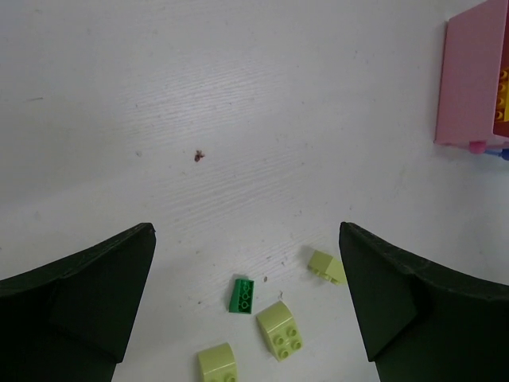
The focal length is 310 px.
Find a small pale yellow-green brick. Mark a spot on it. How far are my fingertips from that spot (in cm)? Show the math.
Where the fingertips would meet: pixel (244, 229), depth ≈ 14.9 cm
Small pale yellow-green brick: pixel (324, 266), depth ≈ 32.1 cm
Forward = object depth - fingertip depth = 32.1 - 14.9 = 17.2 cm
Right of the fingertips ≈ 7.5 cm
Down from the fingertips ≈ 5.7 cm
Straight-line distance = √(forward² + right² + down²) = √(17.2² + 7.5² + 5.7²) = 19.6 cm
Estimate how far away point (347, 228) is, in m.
0.140
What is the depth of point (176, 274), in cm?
28.4
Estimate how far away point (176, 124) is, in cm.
27.5
